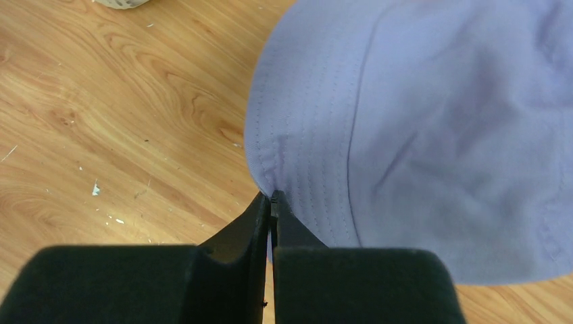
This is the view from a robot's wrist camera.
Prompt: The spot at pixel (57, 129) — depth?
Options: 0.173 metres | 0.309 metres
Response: 0.309 metres

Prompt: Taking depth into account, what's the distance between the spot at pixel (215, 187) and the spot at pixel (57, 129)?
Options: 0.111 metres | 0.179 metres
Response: 0.179 metres

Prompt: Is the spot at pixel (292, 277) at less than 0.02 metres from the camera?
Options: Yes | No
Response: No

